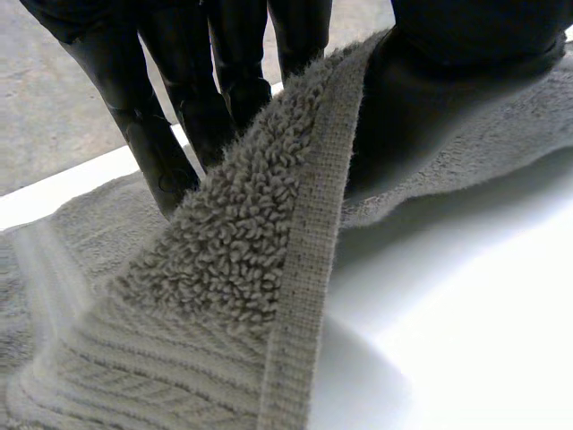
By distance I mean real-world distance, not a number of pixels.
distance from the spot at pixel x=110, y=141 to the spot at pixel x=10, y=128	13.4 centimetres
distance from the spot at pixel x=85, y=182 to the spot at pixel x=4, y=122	14.2 centimetres
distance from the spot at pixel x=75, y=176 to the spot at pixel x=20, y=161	8.1 centimetres
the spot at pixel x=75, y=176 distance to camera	52.5 centimetres
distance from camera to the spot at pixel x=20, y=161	51.7 centimetres
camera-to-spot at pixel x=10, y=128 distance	50.0 centimetres
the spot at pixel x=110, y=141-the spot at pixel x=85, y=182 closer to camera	the spot at pixel x=85, y=182
